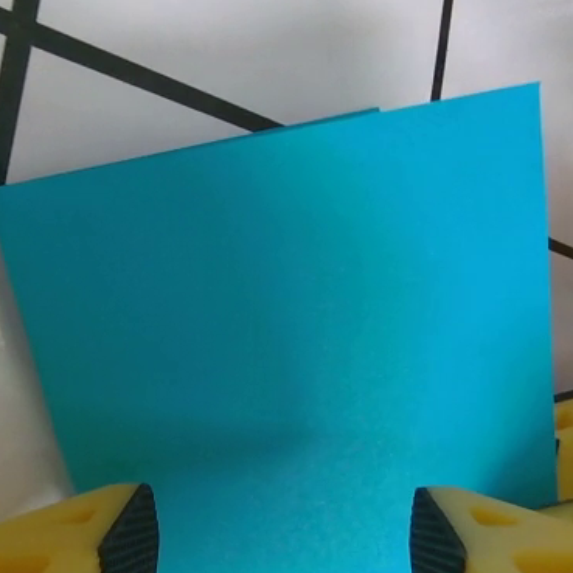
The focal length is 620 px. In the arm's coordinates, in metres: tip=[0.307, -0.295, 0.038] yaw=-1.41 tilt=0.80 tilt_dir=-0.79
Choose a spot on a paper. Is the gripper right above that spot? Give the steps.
Paper: pixel (289, 325)
Where the gripper would land: (234, 489)
Offset right in the image ≈ 0.005 m
Offset up in the image ≈ 0.027 m
Image right, in the arm's axes = (cos(yaw), sin(yaw)) = (cos(-1.41), sin(-1.41)) = (0.160, -0.987)
Image up, in the arm's axes = (-sin(yaw), cos(yaw)) = (0.987, 0.160)
Move = offset right · image right + offset up · image up = 0.005 · (0.160, -0.987) + 0.027 · (0.987, 0.160) = (0.027, -0.001) m
Goal = tip + move = (0.307, -0.295) + (0.027, -0.001) = (0.334, -0.296) m
Distance to move = √(0.027² + (-0.001)²) = 0.027 m
Lined up (within 0.02 m)? 0.027 ≥ 0.02, so no
